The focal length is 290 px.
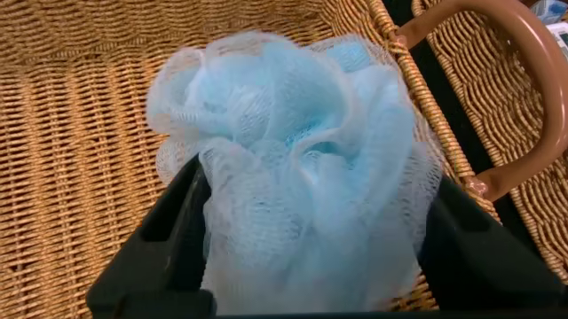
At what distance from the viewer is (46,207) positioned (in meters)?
0.193

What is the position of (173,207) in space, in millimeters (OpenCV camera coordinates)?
(-33, 16, 90)

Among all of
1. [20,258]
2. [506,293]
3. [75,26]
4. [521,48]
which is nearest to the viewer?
[506,293]

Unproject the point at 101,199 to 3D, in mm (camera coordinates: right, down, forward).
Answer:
(-123, 29, 198)

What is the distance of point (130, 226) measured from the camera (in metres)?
0.196

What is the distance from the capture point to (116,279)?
0.214 ft

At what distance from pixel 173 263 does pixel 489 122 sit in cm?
27.1

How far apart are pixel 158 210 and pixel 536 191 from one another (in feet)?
0.877

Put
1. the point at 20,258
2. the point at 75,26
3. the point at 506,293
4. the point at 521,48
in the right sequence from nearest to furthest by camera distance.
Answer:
the point at 506,293 < the point at 521,48 < the point at 20,258 < the point at 75,26

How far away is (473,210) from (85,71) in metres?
0.268

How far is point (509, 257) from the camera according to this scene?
6.9cm

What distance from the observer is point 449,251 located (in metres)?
0.078

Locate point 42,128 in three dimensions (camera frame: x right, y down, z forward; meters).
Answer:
(-0.174, -0.022, 0.209)

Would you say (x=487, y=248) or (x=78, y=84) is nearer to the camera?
(x=487, y=248)

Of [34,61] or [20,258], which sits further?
[34,61]

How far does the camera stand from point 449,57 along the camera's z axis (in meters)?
0.259

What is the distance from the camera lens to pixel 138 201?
20.1cm

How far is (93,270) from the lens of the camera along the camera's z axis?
0.604 ft

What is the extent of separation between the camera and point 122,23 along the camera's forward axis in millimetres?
220

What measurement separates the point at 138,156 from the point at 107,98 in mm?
55

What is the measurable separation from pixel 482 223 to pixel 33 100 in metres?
0.284

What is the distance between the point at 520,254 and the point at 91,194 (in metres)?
0.229

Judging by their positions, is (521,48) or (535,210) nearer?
(521,48)
